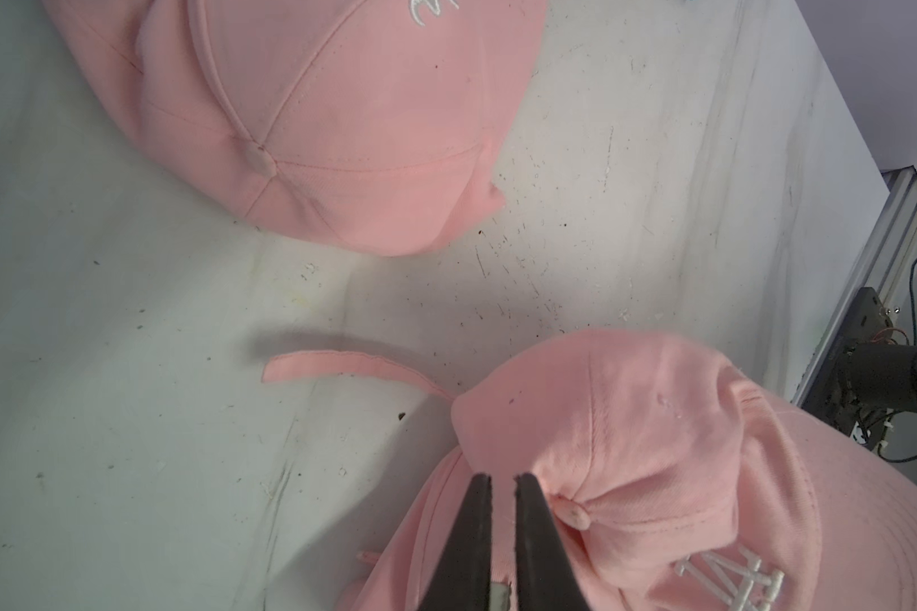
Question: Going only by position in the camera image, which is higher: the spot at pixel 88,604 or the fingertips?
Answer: the fingertips

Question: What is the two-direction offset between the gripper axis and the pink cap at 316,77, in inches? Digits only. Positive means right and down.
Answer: [-3.2, -3.4]

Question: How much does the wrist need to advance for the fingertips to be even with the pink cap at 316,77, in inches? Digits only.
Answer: 4.6

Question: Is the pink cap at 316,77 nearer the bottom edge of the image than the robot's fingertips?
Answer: no

